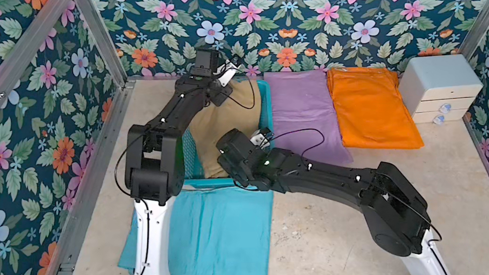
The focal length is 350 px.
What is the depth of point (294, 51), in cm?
118.6
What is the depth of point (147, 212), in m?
0.626
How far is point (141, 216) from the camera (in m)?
0.628
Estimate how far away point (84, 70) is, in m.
1.063
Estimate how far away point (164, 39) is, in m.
1.142
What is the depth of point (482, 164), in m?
1.028
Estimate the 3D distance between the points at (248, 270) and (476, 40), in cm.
97.5
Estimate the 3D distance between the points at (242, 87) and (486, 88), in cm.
75.9
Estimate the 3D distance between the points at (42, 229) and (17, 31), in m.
0.483
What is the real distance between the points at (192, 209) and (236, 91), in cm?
37.1
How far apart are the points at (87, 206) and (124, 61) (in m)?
0.507
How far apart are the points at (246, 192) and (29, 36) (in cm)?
64.1
